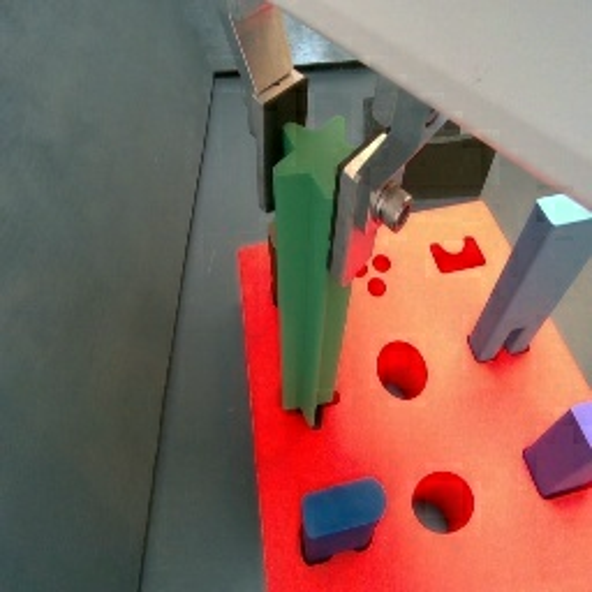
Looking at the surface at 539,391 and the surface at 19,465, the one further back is the surface at 539,391.
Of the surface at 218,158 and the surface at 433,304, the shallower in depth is the surface at 433,304.
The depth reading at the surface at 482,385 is 248 millimeters.
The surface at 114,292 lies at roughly 297 millimeters from the camera.
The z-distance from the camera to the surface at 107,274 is 298 millimeters.
